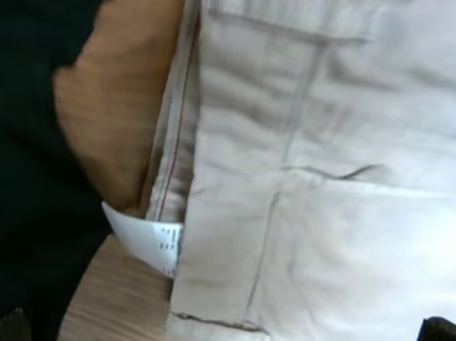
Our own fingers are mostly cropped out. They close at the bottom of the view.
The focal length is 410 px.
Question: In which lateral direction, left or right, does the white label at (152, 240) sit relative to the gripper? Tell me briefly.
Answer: Left for the white label at (152, 240).

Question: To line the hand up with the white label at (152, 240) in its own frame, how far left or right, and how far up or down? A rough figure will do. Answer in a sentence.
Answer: Go 0.04 m left and 0.06 m down.

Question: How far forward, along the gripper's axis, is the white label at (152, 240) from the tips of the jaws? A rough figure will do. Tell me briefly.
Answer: Approximately 0.13 m.

